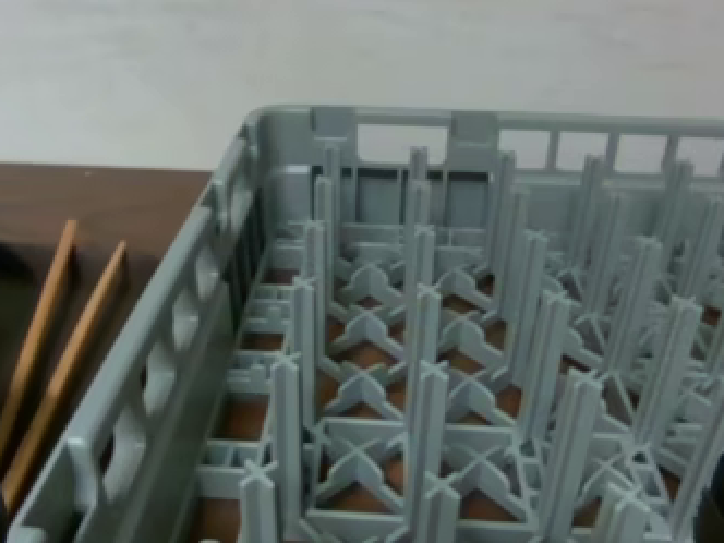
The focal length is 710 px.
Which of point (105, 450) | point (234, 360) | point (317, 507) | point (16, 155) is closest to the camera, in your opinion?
point (105, 450)

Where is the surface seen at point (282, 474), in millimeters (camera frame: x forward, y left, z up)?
(278, 31, -79)

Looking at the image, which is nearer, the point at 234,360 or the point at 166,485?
the point at 166,485

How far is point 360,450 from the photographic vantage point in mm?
317

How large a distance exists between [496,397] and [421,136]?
21.8 centimetres

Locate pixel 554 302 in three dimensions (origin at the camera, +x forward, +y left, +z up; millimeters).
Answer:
(295, -79, -12)

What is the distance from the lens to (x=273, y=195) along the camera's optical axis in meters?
0.490

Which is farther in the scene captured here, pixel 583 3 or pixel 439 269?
pixel 583 3

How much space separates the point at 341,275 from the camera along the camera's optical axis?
0.458 m

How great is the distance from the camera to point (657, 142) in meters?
0.518

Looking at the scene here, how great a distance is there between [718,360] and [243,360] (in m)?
0.249

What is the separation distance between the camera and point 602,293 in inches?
16.58

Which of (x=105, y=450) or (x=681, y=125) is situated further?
(x=681, y=125)

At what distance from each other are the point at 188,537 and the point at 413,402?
0.114 metres

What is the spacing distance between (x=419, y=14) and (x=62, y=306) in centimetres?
34.1

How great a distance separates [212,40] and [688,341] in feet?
1.412

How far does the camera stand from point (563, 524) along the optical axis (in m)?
0.282

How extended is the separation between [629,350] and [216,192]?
0.752 ft

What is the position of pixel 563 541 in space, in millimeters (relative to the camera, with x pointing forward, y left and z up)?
(285, -80, -107)

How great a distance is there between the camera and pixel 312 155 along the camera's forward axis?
48.8cm

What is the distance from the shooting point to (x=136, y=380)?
9.63 inches

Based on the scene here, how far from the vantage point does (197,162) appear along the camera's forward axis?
62.1 cm

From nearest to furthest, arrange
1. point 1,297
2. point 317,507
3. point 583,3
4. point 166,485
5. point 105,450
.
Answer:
1. point 105,450
2. point 166,485
3. point 317,507
4. point 1,297
5. point 583,3
